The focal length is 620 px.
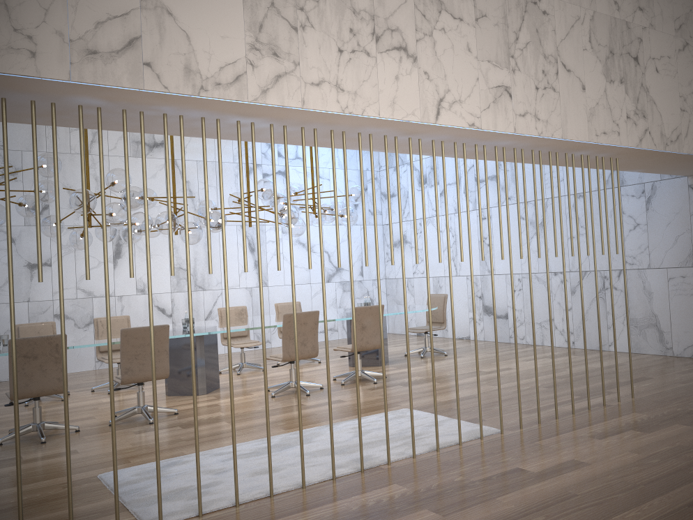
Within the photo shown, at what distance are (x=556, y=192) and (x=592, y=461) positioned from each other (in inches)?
262

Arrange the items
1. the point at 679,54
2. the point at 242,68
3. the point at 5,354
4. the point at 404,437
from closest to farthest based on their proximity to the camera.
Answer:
the point at 242,68
the point at 404,437
the point at 5,354
the point at 679,54

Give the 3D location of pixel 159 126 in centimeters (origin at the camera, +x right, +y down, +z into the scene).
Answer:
(-129, -92, 425)

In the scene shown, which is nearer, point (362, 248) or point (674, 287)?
point (674, 287)

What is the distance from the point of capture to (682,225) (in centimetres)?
855

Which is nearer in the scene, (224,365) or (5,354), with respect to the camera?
(5,354)

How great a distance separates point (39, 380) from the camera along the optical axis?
5.89m

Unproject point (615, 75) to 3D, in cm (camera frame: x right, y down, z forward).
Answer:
(259, -178, 592)

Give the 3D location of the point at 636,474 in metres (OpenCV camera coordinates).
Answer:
(1.90, 1.41, 4.05)

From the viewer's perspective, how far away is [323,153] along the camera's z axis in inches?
531

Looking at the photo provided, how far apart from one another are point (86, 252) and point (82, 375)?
24.8 feet

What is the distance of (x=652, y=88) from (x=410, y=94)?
10.6 ft

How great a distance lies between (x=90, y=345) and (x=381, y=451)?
3.41 metres

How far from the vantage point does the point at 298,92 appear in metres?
3.97

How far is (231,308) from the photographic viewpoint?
991cm

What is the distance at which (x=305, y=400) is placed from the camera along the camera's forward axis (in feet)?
23.2

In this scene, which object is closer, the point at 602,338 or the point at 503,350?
the point at 602,338

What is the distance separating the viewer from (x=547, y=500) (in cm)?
371

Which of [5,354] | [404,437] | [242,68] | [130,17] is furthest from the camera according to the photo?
[5,354]

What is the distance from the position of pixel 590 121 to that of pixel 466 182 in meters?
1.49

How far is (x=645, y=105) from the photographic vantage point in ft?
20.3

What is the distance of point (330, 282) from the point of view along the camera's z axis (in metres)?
13.4

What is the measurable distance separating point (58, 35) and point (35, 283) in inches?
320
